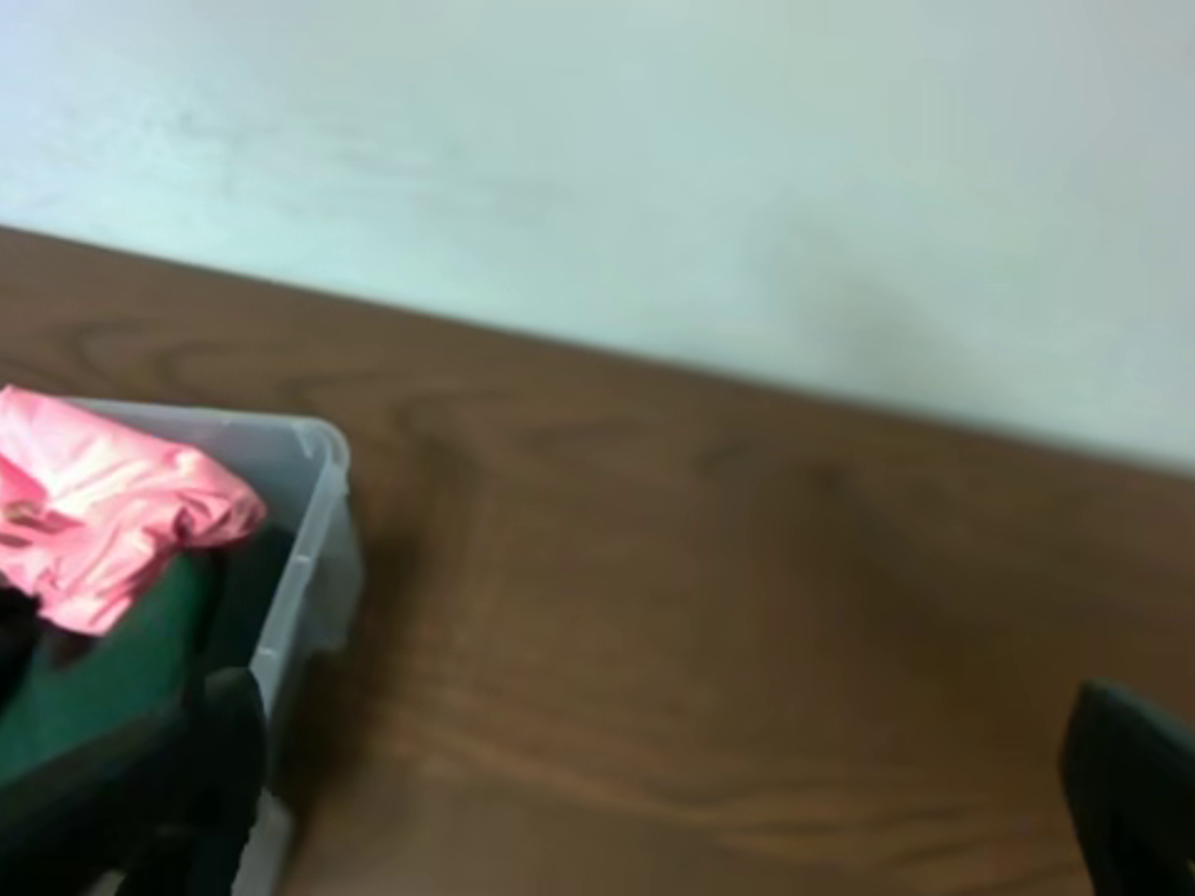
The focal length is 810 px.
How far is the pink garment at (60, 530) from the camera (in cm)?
43.4
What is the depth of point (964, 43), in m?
0.444
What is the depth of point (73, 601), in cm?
41.4
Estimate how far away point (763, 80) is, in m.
0.483
